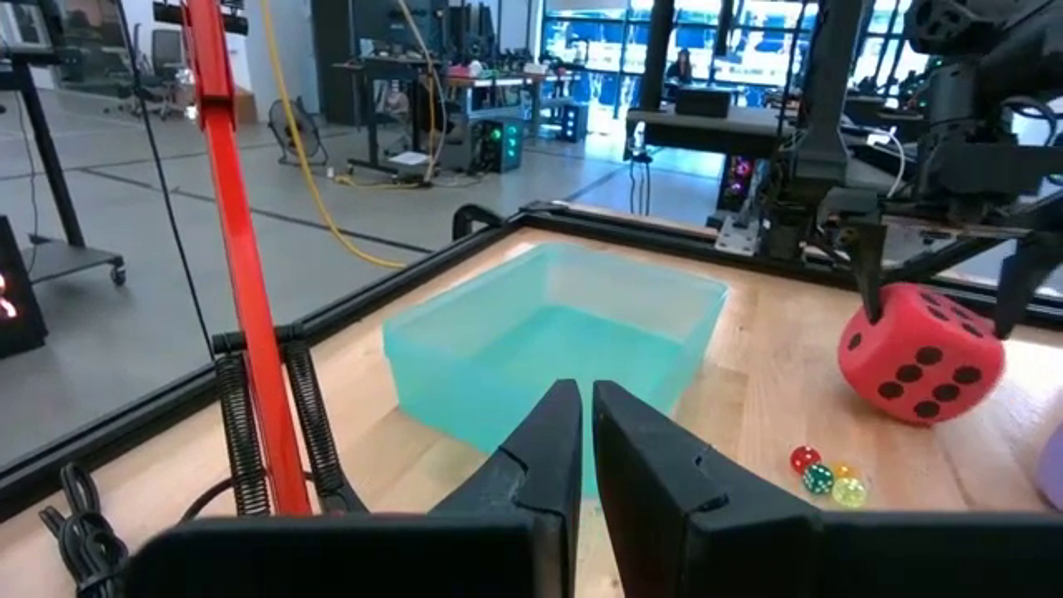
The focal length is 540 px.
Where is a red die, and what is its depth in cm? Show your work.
Position in the image: (920, 362)
Edges: (887, 413), (951, 301)
Size in pixels = sqrt((951 - 887)^2 + (413 - 301)^2) = 129 px
Real size ≈ 9.7 cm
Distance = focal length * real size / size in pixels = 540 * 9.7 / 129 = 40.6 cm
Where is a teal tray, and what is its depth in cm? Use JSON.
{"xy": [582, 314], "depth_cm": 55.2}
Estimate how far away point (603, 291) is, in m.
0.54
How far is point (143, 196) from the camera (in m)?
3.57
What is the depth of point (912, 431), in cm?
41.5
